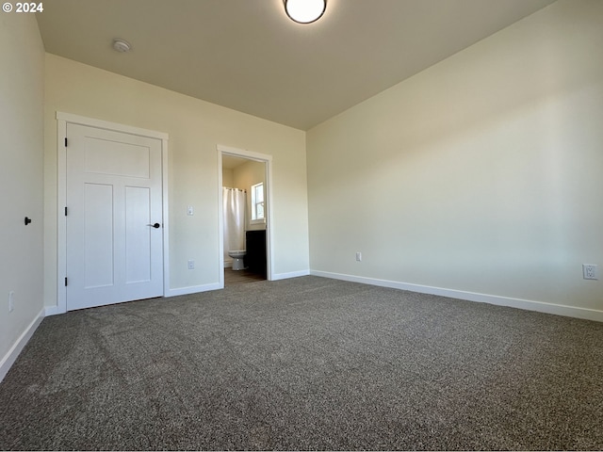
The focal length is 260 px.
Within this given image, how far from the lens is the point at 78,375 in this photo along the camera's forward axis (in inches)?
50.7

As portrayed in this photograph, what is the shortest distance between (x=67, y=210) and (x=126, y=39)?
1.71 meters

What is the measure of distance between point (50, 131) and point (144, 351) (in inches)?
94.1

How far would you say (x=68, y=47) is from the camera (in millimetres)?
2389

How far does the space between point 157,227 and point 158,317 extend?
3.89 ft

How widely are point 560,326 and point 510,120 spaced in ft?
5.62

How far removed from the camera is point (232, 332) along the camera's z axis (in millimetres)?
1833

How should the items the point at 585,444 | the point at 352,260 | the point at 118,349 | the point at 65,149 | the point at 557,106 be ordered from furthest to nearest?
the point at 352,260, the point at 65,149, the point at 557,106, the point at 118,349, the point at 585,444

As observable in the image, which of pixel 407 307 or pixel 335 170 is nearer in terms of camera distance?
pixel 407 307

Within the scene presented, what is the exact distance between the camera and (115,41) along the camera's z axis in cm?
233

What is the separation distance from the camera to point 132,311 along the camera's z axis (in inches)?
96.0

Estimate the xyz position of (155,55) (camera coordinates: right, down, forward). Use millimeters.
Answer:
(-1435, -1686, 2520)

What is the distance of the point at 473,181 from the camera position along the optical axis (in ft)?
8.20

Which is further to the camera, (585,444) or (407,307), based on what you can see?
(407,307)

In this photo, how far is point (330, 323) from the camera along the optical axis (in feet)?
6.53

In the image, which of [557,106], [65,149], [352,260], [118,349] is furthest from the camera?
[352,260]

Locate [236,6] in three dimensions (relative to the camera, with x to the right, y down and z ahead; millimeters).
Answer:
(-516, -1733, 2014)

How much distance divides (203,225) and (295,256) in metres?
1.60

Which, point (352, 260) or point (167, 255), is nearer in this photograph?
point (167, 255)

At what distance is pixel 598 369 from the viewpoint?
125 centimetres

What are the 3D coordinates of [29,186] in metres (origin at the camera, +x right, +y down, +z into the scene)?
(-2.02, -0.29, 1.90)

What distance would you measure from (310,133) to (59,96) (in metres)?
3.18

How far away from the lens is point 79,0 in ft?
6.30
